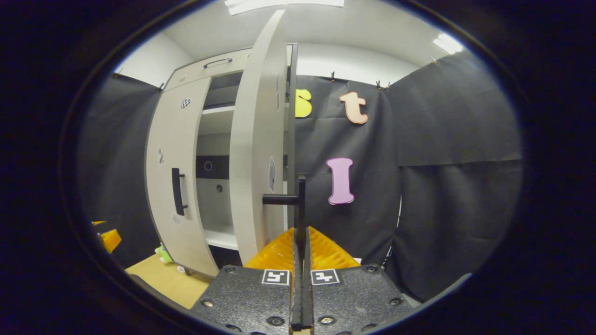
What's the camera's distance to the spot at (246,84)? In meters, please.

0.086

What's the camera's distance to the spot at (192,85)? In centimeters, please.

32.0

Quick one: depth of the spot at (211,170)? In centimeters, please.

60.2

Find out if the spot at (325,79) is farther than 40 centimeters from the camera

Yes

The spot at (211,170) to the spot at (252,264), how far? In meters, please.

0.648

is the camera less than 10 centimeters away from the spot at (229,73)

No

